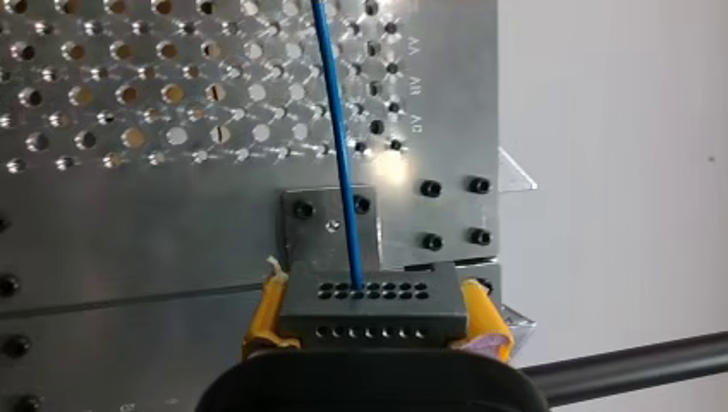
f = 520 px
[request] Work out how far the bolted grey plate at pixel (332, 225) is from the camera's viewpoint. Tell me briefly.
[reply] The depth of the bolted grey plate at pixel (332, 225) is 27.3 cm.
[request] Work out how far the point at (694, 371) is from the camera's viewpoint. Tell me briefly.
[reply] The depth of the point at (694, 371) is 39.0 cm.
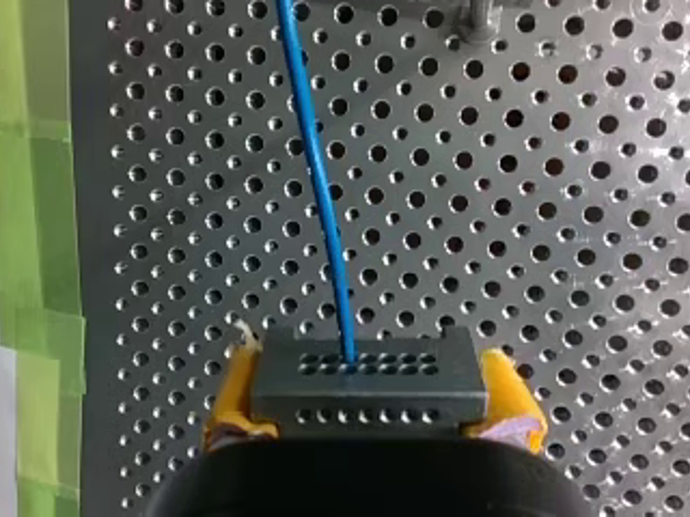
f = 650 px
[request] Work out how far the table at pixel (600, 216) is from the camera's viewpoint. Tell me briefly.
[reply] The depth of the table at pixel (600, 216) is 29.7 cm.
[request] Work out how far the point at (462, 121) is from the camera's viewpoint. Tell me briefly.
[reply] The depth of the point at (462, 121) is 30.0 cm.
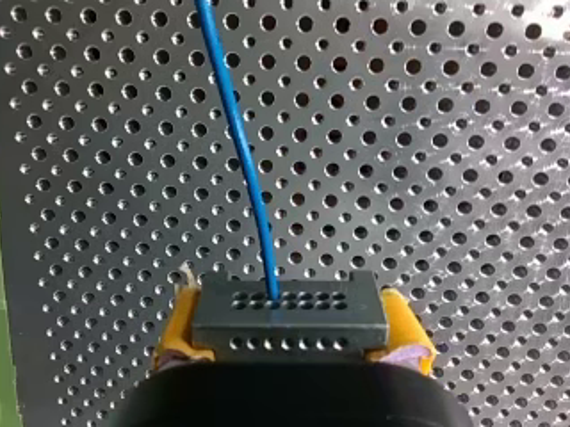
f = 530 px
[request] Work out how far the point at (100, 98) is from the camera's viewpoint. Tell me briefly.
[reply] The depth of the point at (100, 98) is 31.7 cm.
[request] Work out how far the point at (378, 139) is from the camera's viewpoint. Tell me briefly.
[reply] The depth of the point at (378, 139) is 31.4 cm.
